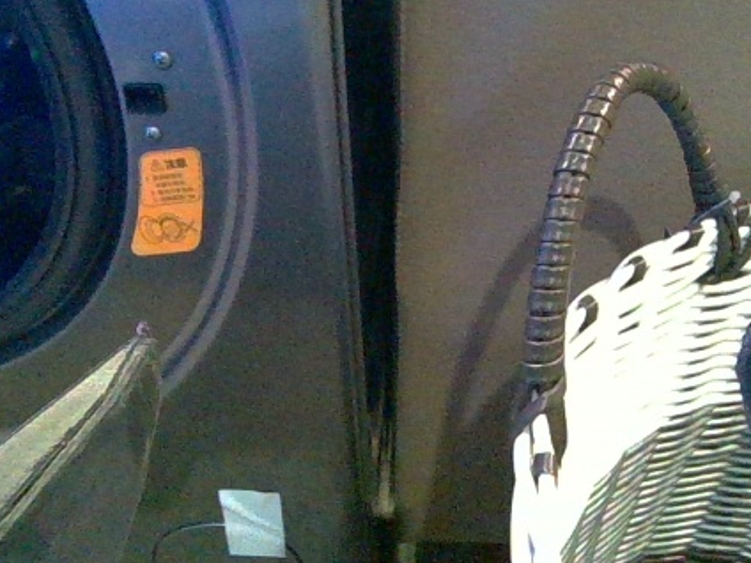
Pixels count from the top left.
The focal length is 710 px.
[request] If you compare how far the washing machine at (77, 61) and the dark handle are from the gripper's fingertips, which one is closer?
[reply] dark handle
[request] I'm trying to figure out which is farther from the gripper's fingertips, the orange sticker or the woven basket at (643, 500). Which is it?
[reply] woven basket
